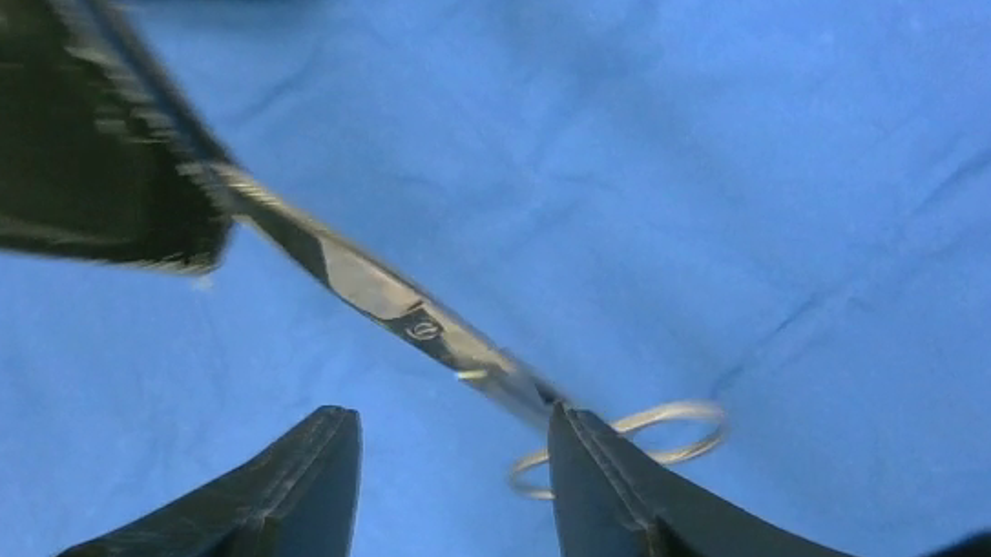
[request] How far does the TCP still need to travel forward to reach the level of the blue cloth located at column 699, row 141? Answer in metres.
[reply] 0.164 metres
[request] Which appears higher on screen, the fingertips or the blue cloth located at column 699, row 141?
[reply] the blue cloth located at column 699, row 141
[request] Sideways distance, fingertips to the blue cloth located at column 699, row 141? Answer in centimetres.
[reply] right: 10.3 centimetres
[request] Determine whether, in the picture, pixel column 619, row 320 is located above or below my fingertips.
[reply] above
